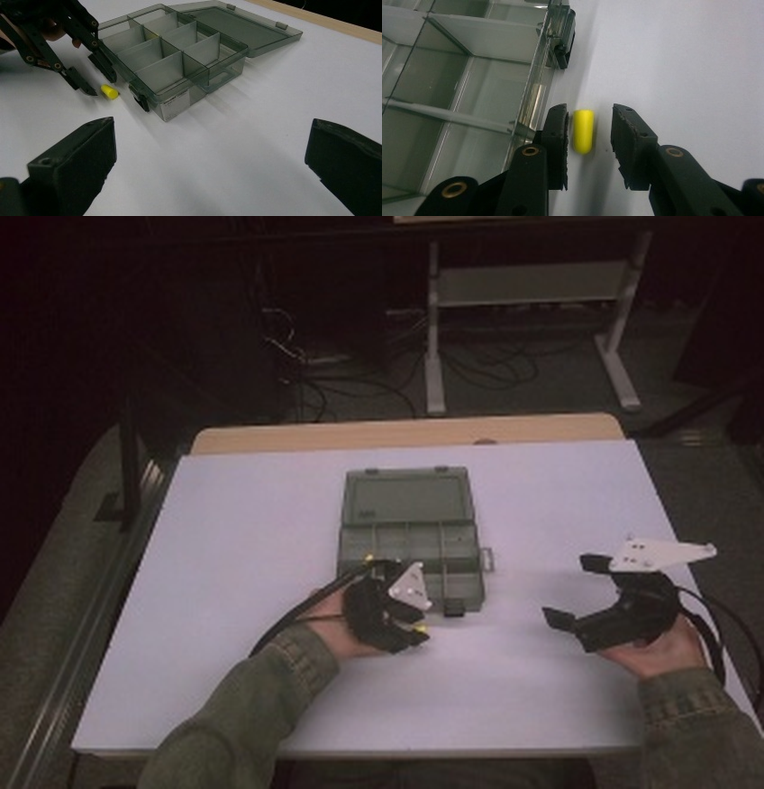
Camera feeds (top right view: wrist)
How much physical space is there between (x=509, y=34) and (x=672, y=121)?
10.7 centimetres

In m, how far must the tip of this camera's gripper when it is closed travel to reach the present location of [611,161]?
0.028

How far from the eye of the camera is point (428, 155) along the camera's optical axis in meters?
0.118

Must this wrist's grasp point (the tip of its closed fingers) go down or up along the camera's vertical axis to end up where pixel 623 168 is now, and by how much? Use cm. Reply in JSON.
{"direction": "down", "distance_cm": 1.8}

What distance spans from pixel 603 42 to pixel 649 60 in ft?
0.107

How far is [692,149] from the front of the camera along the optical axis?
114mm

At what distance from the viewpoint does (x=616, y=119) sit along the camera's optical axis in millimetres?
91

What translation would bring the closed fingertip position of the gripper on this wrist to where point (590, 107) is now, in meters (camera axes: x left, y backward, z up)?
(-0.002, -0.011, 0.008)

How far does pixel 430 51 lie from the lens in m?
0.107

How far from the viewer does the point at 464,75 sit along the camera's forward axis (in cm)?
13.5

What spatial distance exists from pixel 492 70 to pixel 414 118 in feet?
0.175

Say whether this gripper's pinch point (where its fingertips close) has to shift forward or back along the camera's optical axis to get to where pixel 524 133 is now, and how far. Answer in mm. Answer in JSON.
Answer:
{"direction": "back", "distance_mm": 27}

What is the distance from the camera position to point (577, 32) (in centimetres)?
13.9

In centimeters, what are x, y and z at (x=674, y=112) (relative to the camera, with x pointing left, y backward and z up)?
(-6.2, -12.0, -0.3)

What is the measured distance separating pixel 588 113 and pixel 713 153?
7.6cm

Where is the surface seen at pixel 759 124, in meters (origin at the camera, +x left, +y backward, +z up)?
(-0.109, -0.114, -0.010)

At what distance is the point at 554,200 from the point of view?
11.3 centimetres

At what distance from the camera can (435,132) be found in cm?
12.0

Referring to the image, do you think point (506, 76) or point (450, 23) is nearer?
point (450, 23)

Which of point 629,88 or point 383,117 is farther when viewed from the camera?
point 629,88

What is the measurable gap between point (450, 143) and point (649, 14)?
0.526ft

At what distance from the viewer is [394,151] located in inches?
3.85

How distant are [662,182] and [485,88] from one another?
11.9 centimetres

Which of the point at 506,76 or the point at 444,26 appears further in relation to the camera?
the point at 506,76

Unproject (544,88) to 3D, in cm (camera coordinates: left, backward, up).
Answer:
(1.9, -12.8, 1.3)
